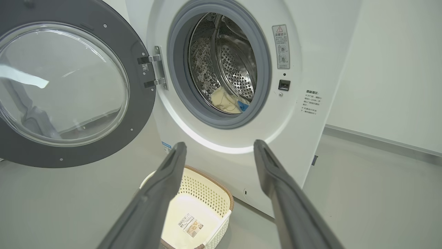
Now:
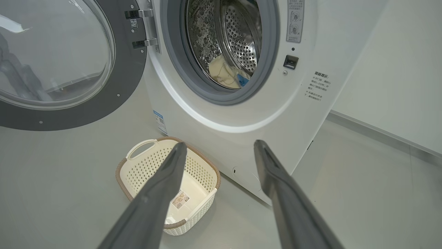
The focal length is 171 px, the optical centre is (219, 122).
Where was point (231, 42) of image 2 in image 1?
[228, 75]
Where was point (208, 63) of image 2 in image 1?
[210, 95]
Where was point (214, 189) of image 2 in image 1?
[228, 211]
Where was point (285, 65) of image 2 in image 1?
[279, 88]
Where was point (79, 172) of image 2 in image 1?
[91, 209]
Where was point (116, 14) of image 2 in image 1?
[131, 60]
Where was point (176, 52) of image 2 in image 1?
[182, 87]
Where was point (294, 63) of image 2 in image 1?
[287, 85]
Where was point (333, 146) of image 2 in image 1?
[339, 160]
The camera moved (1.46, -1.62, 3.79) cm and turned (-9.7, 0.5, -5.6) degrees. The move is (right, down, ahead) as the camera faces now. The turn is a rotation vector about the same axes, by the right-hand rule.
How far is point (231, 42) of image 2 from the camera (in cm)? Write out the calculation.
In image 1: (228, 75)
Lens distortion: small
With the camera's turn undone = (228, 75) rotated by (9.7, -0.5, 5.6) degrees = (233, 43)
Shift in x = 233 - 231 = 2 px, too small to triangulate
Estimated depth ≈ 64.7 cm
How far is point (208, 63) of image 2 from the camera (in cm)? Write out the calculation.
In image 1: (210, 95)
Lens distortion: small
With the camera's turn undone = (210, 95) rotated by (9.7, -0.5, 5.6) degrees = (212, 63)
Shift in x = 212 - 208 = 4 px, too small to triangulate
Estimated depth ≈ 56.9 cm
